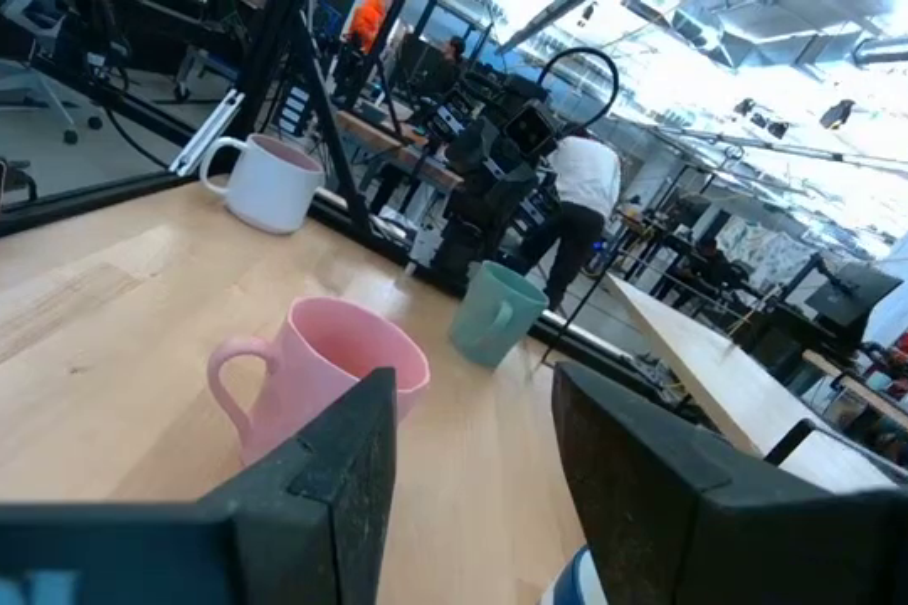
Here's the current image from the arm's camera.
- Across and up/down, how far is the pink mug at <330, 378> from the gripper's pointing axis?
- left 2.0 in, then down 3.0 in
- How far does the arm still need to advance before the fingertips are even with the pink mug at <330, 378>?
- 5.7 in
